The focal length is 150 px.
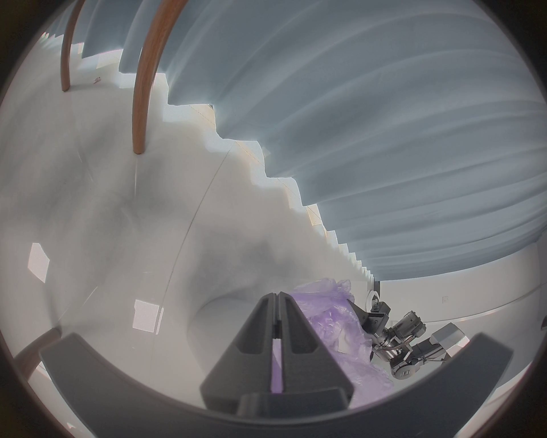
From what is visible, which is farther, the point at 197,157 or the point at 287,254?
the point at 287,254

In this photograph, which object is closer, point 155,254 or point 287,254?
point 155,254

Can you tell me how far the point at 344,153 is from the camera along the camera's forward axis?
1.240ft

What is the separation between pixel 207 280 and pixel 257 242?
0.561 feet

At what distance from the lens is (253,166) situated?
1.524 feet

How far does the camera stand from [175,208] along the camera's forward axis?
271 millimetres

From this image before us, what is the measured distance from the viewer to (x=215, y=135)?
0.370 meters

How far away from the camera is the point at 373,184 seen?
15.74 inches

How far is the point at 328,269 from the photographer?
2.349 ft

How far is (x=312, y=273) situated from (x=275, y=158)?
0.475 meters

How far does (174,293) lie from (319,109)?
513mm

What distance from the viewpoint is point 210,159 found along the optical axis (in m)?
0.351

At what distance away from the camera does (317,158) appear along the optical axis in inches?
13.11

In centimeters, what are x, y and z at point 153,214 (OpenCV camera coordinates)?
(-23.1, -1.0, 23.5)

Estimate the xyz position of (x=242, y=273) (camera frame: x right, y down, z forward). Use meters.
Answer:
(-0.079, 0.138, 0.361)

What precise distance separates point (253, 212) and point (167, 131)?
0.313 m

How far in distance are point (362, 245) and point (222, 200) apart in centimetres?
86.7

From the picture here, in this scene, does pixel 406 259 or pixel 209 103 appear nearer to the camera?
pixel 209 103

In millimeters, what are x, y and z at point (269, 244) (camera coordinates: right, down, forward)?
(-14, 76, 448)

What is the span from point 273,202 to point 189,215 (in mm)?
282

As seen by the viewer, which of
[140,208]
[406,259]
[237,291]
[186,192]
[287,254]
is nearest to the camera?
[140,208]

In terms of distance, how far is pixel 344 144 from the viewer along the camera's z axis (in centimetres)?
28.4

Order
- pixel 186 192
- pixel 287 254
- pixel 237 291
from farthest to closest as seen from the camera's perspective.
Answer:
pixel 287 254 → pixel 237 291 → pixel 186 192
